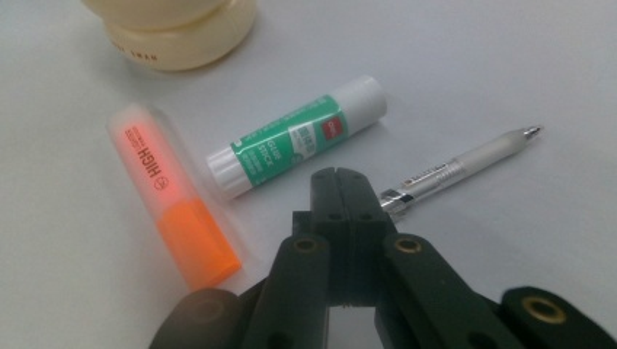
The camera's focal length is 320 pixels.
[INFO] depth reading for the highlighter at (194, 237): 14 cm
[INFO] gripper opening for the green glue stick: 2 cm
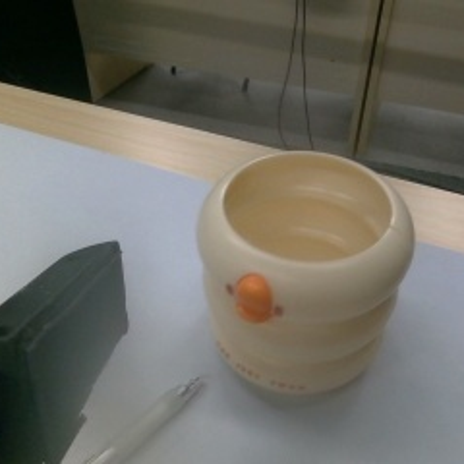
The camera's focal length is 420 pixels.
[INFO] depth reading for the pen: 22 cm
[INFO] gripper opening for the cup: 9 cm
